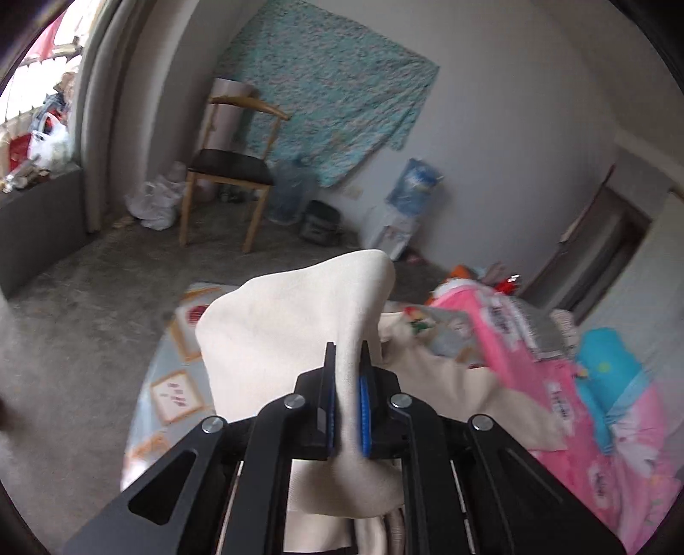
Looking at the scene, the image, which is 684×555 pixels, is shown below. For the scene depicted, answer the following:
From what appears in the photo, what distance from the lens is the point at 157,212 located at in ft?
3.547

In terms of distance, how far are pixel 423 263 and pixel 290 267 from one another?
1.287m

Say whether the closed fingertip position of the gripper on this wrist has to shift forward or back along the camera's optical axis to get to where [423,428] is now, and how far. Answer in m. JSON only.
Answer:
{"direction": "back", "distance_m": 0.067}

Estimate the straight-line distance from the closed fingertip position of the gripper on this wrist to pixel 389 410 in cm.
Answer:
5.7

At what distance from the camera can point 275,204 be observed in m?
1.609

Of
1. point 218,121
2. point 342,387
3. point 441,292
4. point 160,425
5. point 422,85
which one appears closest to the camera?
point 342,387

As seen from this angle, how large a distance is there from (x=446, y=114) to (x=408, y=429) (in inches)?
77.99

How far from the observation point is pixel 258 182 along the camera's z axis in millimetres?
1052

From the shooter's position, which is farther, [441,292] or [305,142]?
[305,142]

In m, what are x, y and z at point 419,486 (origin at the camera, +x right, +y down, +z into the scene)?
(0.017, 0.044, 0.044)

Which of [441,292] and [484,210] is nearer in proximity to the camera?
[441,292]

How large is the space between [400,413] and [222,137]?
5.478 ft

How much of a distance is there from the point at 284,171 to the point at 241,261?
2.137ft

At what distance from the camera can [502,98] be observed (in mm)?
1303

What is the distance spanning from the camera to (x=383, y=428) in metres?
0.071

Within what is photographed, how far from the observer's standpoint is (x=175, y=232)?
1.158 m

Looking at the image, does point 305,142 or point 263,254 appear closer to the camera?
point 263,254

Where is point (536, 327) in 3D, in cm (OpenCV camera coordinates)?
(74.4, 15.2, 79.6)

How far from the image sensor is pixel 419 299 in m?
1.718

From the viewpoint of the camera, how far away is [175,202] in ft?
3.723

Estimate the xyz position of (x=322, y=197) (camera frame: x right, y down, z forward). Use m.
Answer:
(-0.139, -0.639, 1.787)

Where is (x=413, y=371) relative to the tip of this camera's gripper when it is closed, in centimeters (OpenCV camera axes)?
(14.3, 13.4, 36.5)

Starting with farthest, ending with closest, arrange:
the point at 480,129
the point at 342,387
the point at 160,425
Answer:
the point at 480,129 → the point at 160,425 → the point at 342,387

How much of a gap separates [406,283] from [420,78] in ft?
4.789

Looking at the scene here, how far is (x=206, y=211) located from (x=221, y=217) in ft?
0.347

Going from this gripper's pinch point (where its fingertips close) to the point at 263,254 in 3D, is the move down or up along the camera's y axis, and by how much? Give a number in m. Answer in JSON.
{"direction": "up", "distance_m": 0.213}

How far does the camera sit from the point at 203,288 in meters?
0.431
